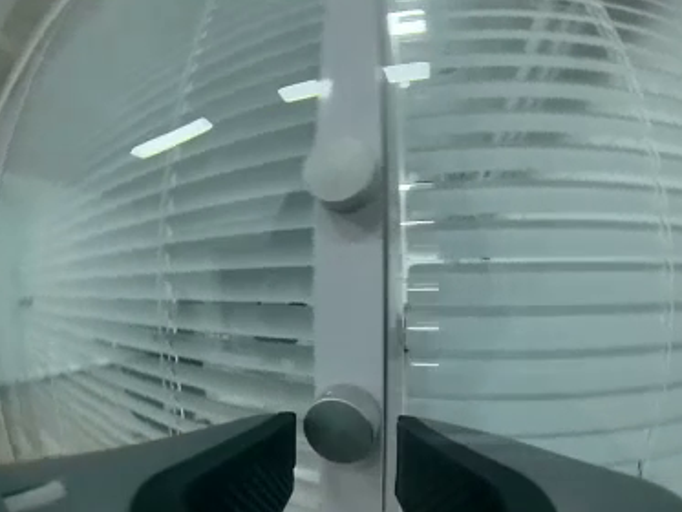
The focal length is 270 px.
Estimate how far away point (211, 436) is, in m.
0.070
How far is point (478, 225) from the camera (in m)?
0.128
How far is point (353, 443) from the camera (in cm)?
11.2
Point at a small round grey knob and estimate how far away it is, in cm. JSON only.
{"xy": [341, 426], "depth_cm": 11.2}
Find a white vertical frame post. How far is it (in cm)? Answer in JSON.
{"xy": [357, 494], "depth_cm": 12.2}
